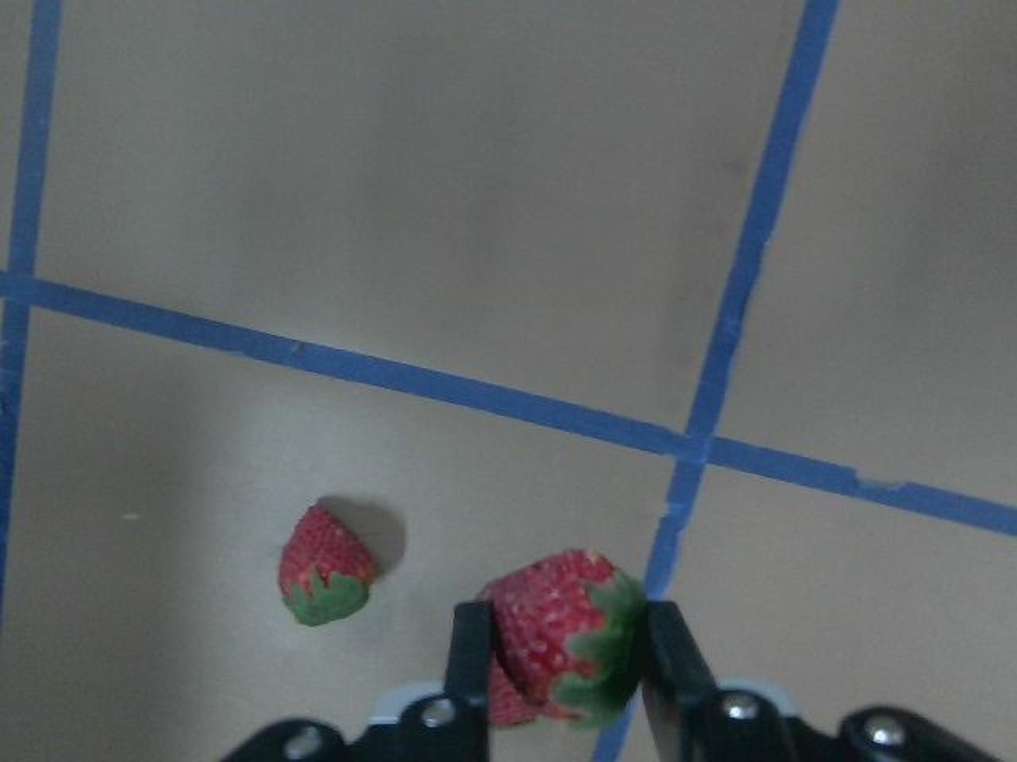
The strawberry @ (326, 567) measures 0.032 meters across.
The strawberry @ (326, 567) is at a depth of 0.236 meters.
